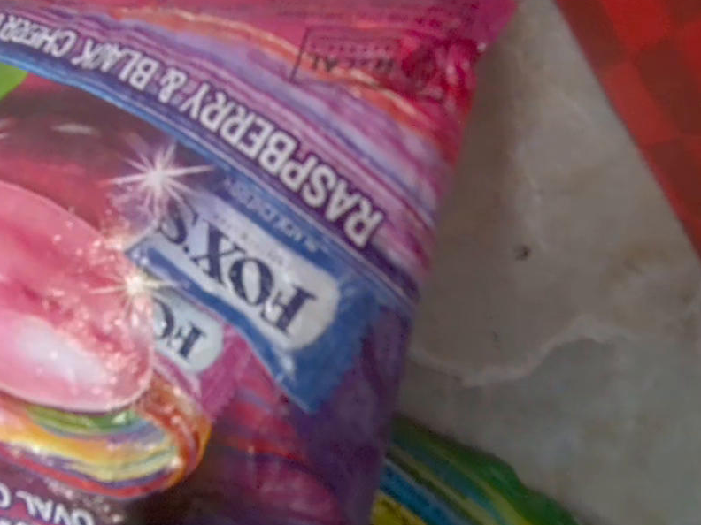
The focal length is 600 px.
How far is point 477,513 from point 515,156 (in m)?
0.057

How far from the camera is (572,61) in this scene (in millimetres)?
104

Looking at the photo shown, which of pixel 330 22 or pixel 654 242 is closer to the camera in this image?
pixel 330 22

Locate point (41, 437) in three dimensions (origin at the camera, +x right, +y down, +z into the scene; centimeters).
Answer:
(-4.8, 2.5, 8.7)

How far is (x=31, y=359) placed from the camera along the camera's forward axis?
0.278 feet

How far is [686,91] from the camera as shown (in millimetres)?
80

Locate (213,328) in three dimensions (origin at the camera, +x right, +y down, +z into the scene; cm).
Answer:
(-1.9, 0.8, 7.9)

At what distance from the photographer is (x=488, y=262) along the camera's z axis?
11.1cm

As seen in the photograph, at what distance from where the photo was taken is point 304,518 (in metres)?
0.081

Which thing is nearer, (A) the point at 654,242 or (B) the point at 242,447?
(B) the point at 242,447

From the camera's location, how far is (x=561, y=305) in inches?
4.34

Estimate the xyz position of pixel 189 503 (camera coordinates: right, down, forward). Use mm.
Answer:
(-23, 31, 83)

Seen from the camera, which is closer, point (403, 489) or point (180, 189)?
point (180, 189)

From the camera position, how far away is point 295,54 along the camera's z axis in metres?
0.082

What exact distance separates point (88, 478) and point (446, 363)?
6.4cm

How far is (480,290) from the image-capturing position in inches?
4.41

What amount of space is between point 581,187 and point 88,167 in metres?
0.080

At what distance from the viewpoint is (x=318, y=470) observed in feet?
0.265

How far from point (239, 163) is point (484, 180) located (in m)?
0.048

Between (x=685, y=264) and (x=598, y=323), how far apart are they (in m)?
0.015

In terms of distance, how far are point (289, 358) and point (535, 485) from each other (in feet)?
0.197
